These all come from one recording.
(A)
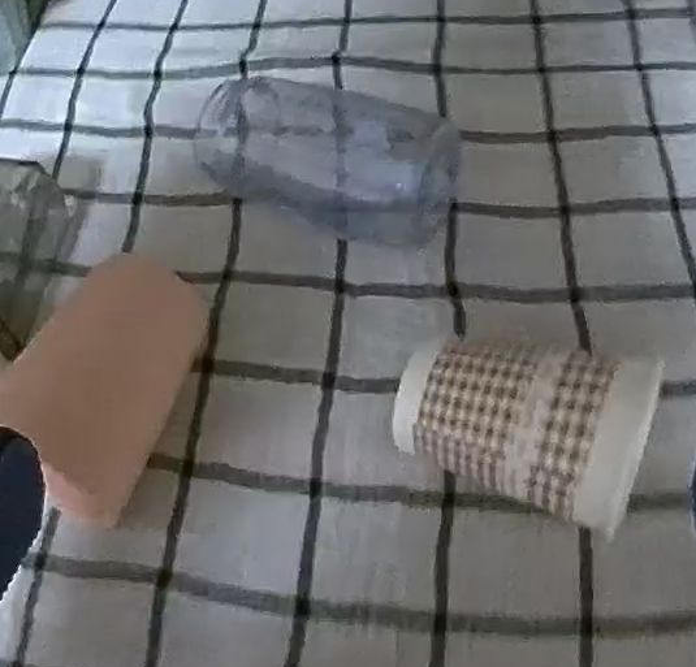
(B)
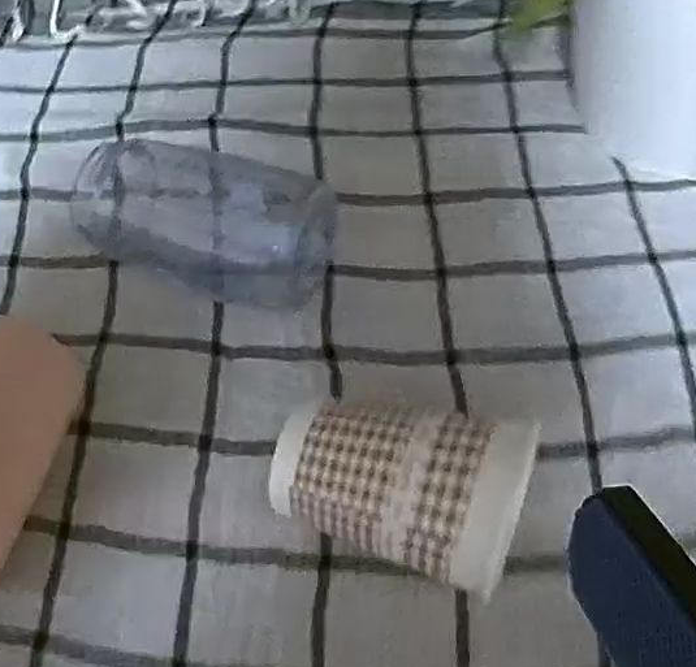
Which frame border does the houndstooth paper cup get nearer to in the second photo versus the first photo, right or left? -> left
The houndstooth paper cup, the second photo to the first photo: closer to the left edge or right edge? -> right edge
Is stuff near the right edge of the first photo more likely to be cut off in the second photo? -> no
